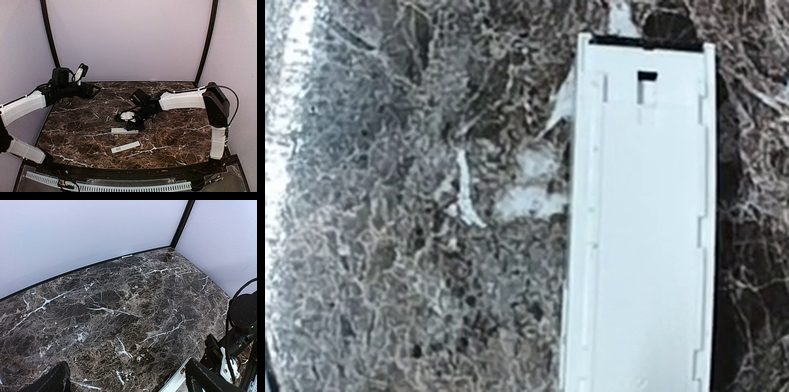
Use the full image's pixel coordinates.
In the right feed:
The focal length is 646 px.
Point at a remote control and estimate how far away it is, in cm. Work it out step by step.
Pixel: (637, 253)
Opposite edges: (561, 329), (710, 336)
Apparent span = sqrt((710 - 561)^2 + (336 - 329)^2) = 149 px
Physical span ≈ 2.9 cm
Depth = focal length * physical span / apparent span = 646 * 2.9 / 149 = 12.6 cm
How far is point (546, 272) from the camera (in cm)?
14.5
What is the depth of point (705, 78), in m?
0.131
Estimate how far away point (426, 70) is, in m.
0.150
